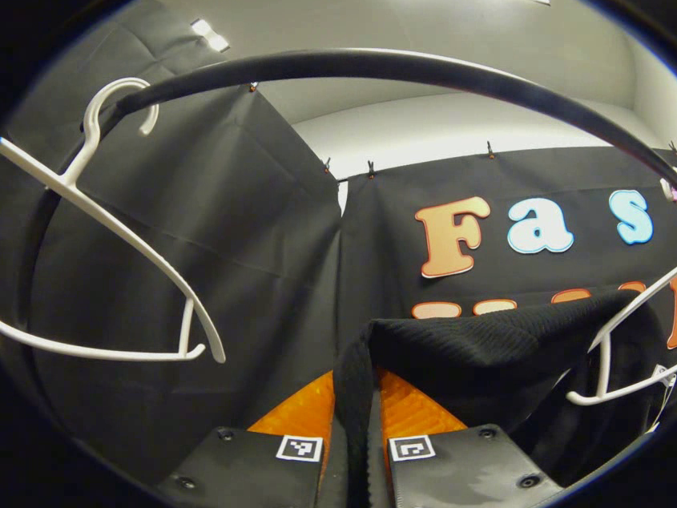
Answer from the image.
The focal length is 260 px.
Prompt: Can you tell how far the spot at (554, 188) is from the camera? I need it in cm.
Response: 61.2 centimetres

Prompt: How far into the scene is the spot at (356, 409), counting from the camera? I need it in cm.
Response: 8.7 centimetres

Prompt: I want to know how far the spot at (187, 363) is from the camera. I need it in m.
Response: 0.458 metres

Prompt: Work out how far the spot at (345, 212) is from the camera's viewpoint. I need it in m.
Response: 1.136 metres

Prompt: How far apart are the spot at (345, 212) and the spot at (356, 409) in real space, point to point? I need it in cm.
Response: 108.7 centimetres

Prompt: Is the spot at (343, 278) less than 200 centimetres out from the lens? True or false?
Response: true

